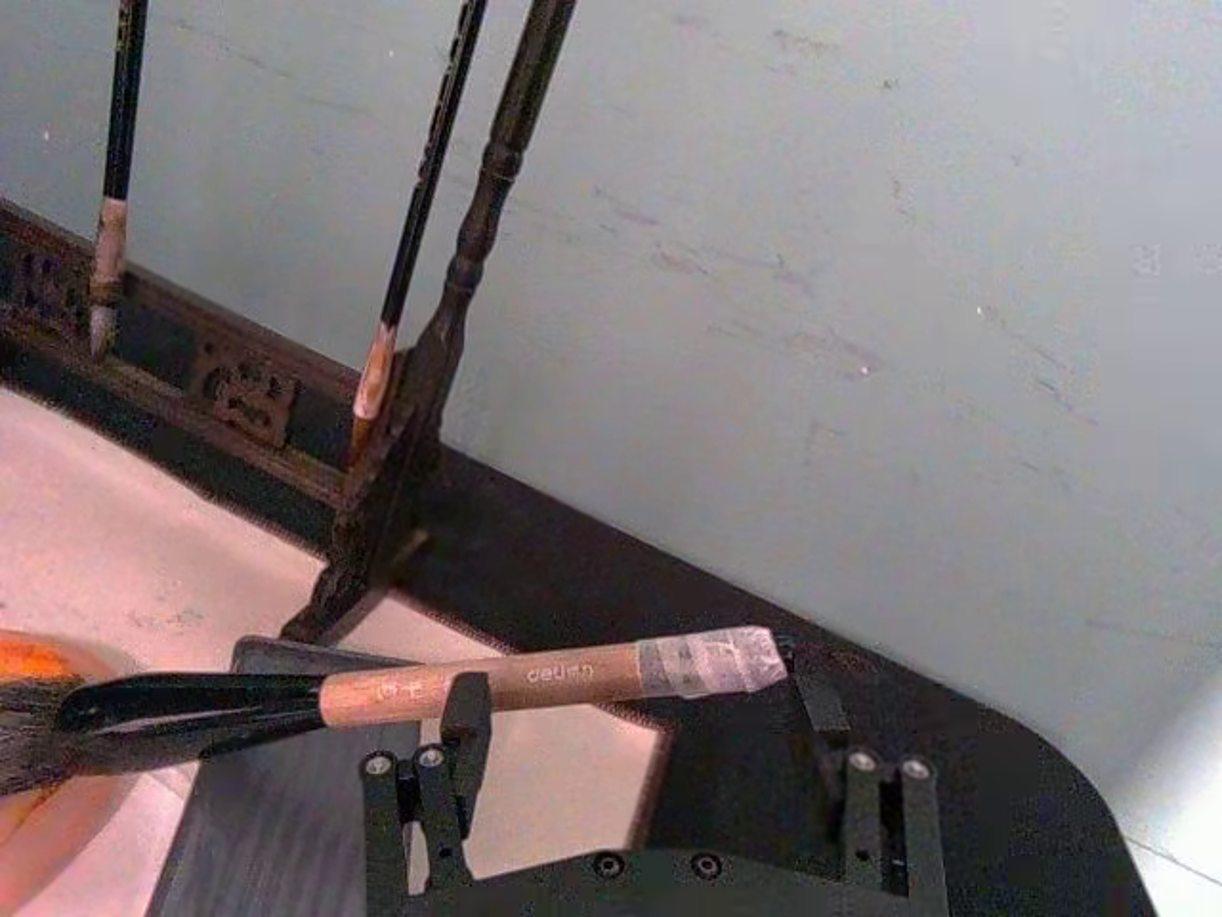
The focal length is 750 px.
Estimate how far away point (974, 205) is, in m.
0.374
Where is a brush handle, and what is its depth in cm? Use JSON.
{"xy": [732, 660], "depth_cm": 16.7}
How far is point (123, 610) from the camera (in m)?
0.293
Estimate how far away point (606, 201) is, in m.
0.422
